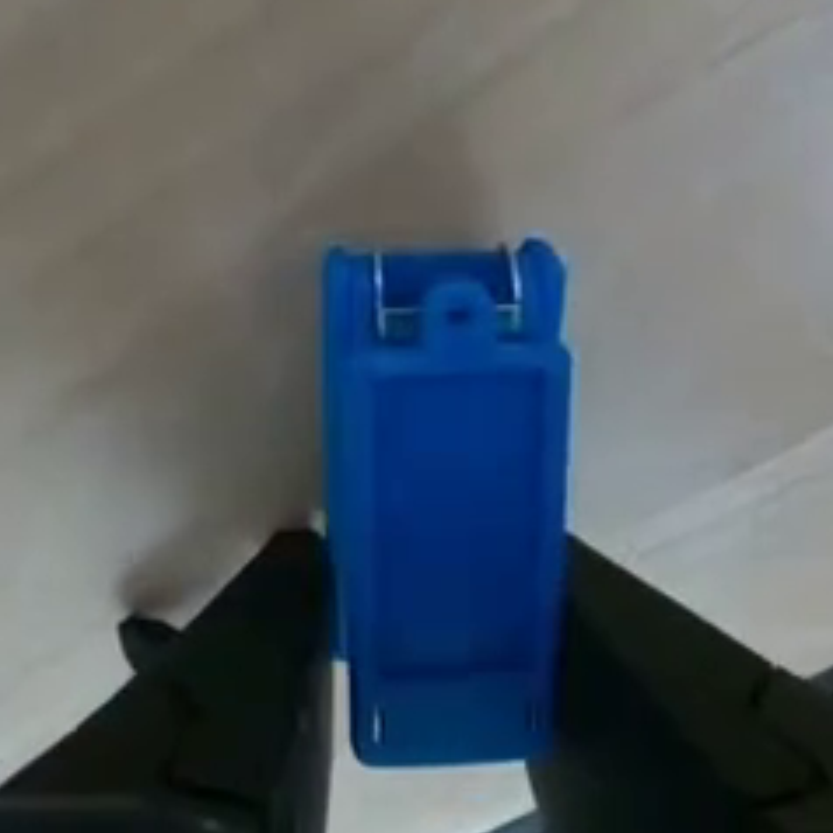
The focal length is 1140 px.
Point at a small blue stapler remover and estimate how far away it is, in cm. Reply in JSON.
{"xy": [446, 495], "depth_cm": 8.2}
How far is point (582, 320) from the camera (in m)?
0.094
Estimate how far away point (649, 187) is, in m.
0.088
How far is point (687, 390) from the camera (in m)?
0.102
